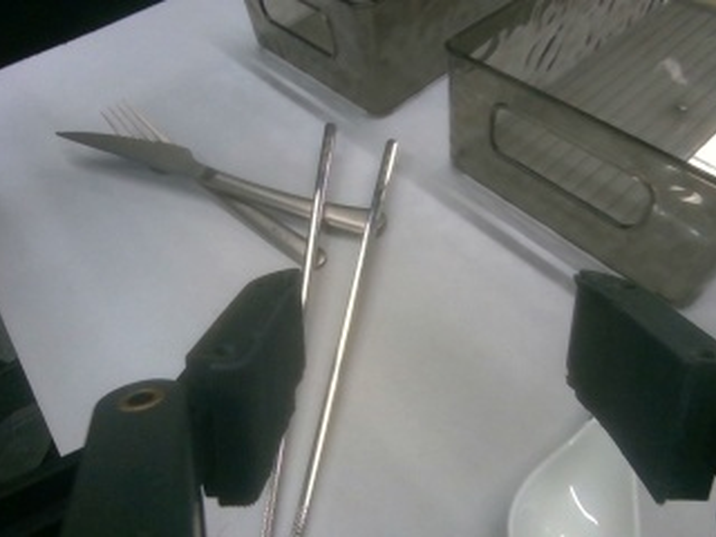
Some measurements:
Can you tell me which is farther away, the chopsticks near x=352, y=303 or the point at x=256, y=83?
The point at x=256, y=83.
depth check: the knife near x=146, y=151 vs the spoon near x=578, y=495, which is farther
The knife.
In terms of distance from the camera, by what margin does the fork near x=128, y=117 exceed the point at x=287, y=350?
~273 millimetres.
